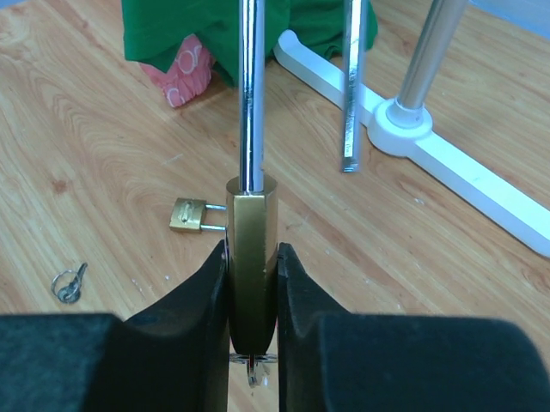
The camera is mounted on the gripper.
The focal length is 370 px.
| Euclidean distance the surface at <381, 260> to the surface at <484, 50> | 350 mm |
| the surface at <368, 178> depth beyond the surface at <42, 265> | 58 mm |
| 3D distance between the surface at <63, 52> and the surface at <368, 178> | 399 mm |
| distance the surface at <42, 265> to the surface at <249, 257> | 264 mm |
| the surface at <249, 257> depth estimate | 104 mm |
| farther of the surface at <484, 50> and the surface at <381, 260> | the surface at <484, 50> |
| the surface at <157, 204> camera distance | 330 mm |
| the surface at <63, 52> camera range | 451 mm |
